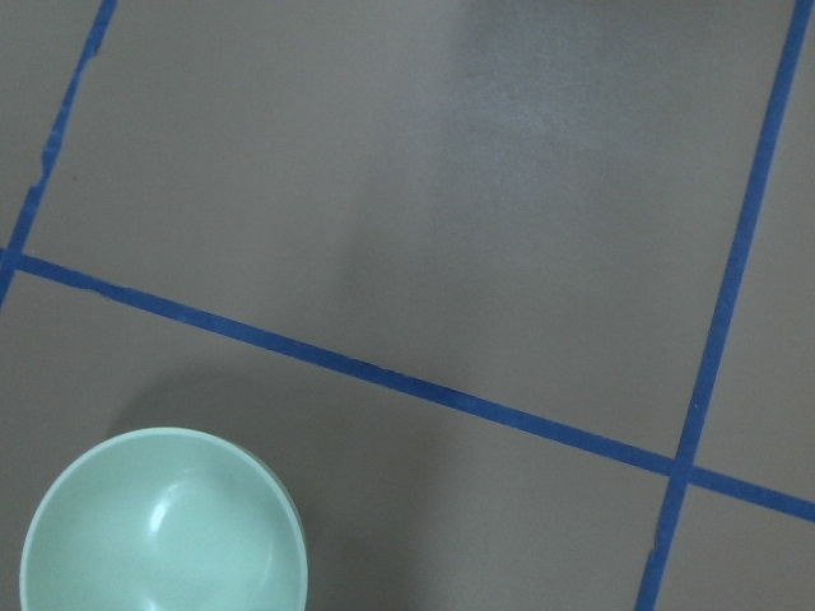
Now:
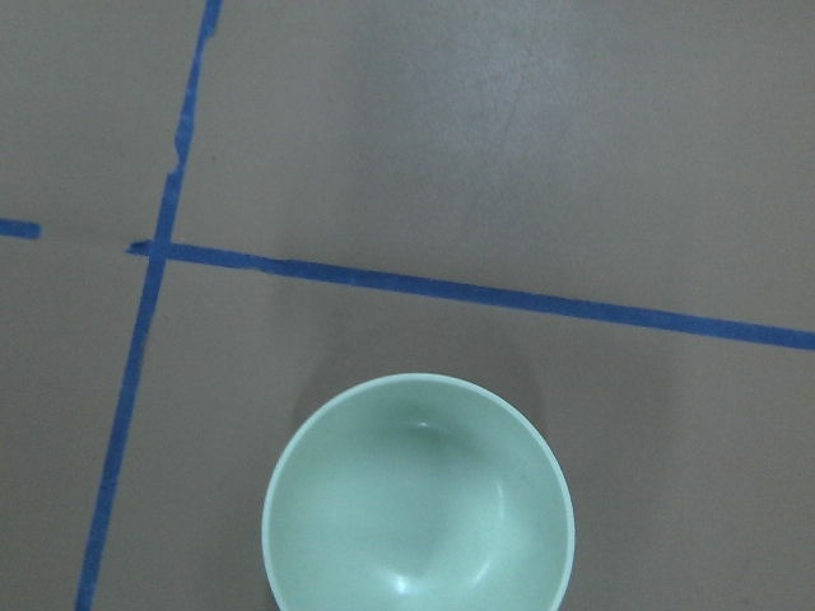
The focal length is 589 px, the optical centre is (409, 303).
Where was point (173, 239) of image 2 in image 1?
[25, 251]
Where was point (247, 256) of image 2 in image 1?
[89, 278]
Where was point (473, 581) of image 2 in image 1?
out of view
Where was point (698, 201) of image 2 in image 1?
[526, 294]
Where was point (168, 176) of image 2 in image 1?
[30, 189]
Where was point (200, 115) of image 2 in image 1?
[69, 134]
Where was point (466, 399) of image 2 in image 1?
[238, 458]
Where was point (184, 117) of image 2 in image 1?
[54, 134]
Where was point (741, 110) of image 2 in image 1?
[587, 209]
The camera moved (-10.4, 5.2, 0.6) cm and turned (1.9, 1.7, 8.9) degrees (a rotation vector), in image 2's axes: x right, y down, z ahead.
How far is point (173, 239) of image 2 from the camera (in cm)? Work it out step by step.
Match in image 1: (25, 251)
Lens distortion: small
With the camera's turn undone = (25, 251) rotated by (-1.9, -1.7, -8.9) degrees = (-2, 332)
Parallax in x = -2 - 173 = -175 px
Pixels from centre = -2 - 409 = -411 px
Depth = (focal length * move right - pixels from centre * move ahead) / parallax = (589 * (-10.4) - (-411) * 0.6) / (-175) = (-6125.6 - (-246.6)) / (-175) = -5879 / (-175) = 33.6 cm
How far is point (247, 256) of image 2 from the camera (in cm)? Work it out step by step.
Match in image 1: (89, 278)
Lens distortion: small
With the camera's turn undone = (89, 278) rotated by (-1.9, -1.7, -8.9) degrees = (67, 349)
Parallax in x = 67 - 247 = -180 px
Pixels from centre = 67 - 409 = -342 px
Depth = (focal length * move right - pixels from centre * move ahead) / parallax = (589 * (-10.4) - (-342) * 0.6) / (-180) = (-6125.6 - (-205.2)) / (-180) = -5920.4 / (-180) = 32.9 cm
